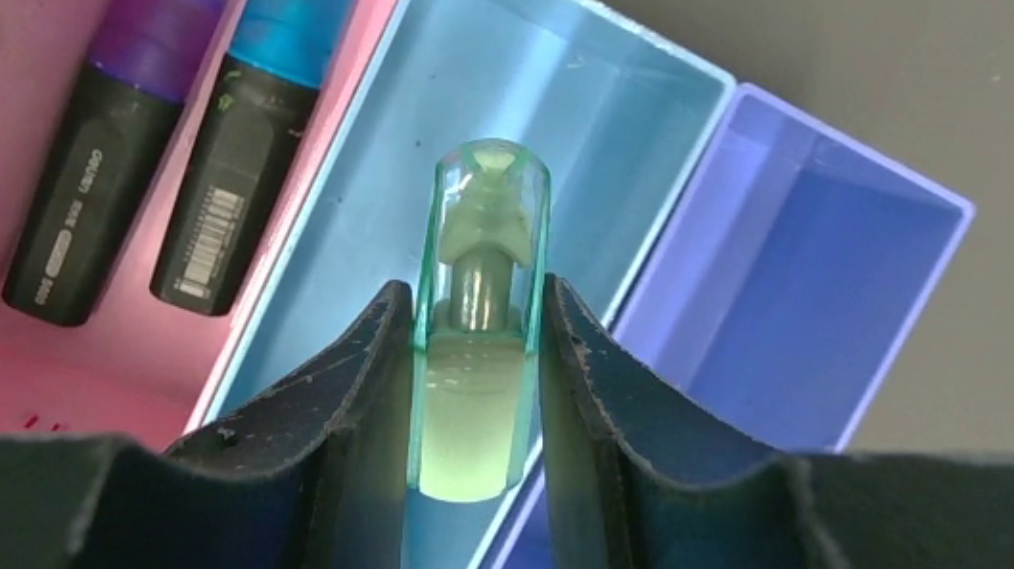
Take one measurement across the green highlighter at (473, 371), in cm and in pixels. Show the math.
Real span ≈ 6.9 cm
Edges: (464, 500), (491, 141)
Span in the image = √((491 − 464)² + (500 − 141)²) = 360 px
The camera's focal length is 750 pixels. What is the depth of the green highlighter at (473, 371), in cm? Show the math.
Distance = focal length × real span / span in the image = 750 × 6.9 / 360 = 14.4 cm
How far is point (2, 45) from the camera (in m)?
0.16
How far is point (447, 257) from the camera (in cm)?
13.3
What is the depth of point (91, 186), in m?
0.20
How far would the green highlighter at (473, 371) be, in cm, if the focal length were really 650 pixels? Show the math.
Distance = focal length × real span / span in the image = 650 × 6.9 / 360 = 12.5 cm
